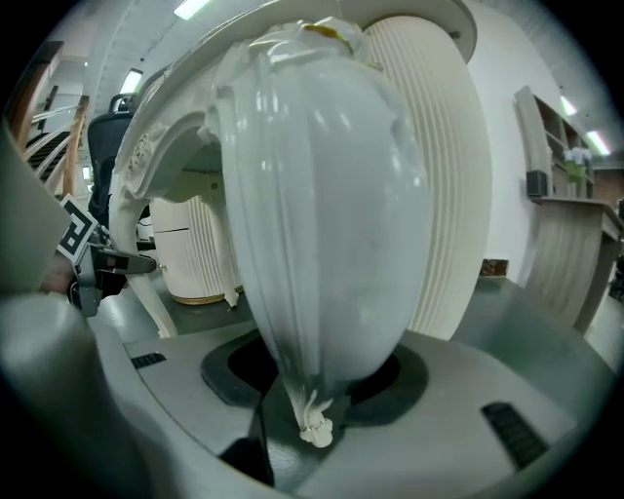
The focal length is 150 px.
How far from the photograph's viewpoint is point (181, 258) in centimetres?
41.8

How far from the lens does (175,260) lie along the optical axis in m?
0.422

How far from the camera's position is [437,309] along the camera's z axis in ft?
0.846
